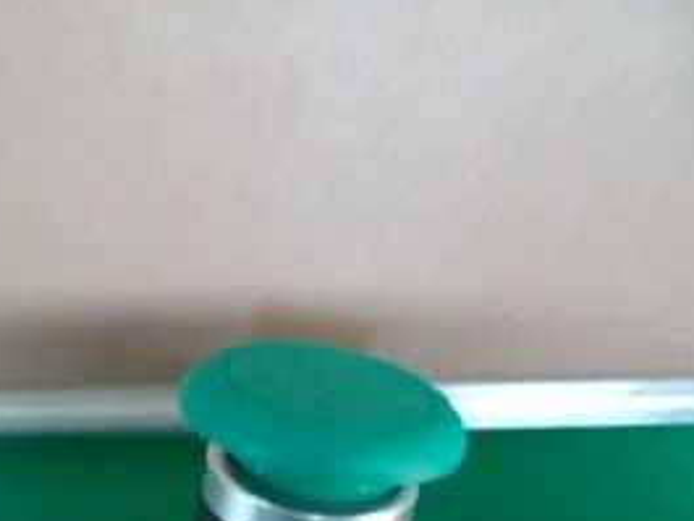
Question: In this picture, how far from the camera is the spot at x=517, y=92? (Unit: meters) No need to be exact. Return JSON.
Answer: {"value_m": 0.25}

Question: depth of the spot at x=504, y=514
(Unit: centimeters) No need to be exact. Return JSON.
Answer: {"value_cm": 19}

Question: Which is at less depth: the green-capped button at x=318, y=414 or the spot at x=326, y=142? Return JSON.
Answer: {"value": "green-capped button at x=318, y=414"}

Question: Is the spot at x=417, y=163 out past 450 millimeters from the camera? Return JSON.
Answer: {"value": false}

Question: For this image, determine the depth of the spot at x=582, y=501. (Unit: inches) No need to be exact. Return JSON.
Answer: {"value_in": 7}

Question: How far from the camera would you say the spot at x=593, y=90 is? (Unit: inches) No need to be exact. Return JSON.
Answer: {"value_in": 10}

